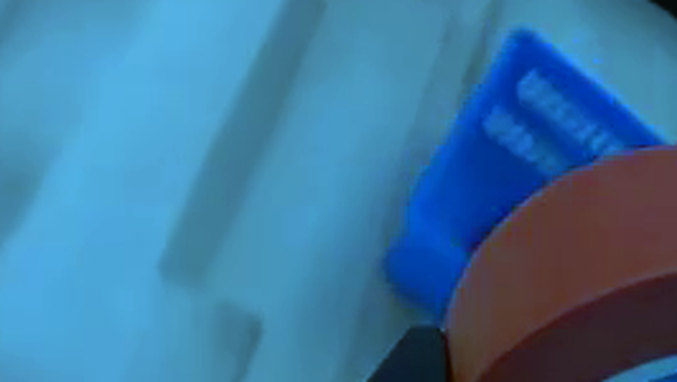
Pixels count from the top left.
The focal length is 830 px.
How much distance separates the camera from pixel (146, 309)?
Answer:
0.286 meters
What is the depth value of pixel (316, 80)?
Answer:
0.358 meters
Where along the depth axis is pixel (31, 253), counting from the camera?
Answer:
0.280 meters
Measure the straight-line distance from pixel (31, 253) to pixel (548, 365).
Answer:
0.234 meters
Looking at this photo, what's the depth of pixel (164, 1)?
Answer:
0.345 meters
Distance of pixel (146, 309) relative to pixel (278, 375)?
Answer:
0.051 meters
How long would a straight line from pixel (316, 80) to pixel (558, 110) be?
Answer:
0.106 meters
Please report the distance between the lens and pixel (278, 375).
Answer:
0.292 meters
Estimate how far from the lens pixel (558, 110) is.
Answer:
0.355 meters
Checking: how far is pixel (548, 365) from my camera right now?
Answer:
0.079 meters
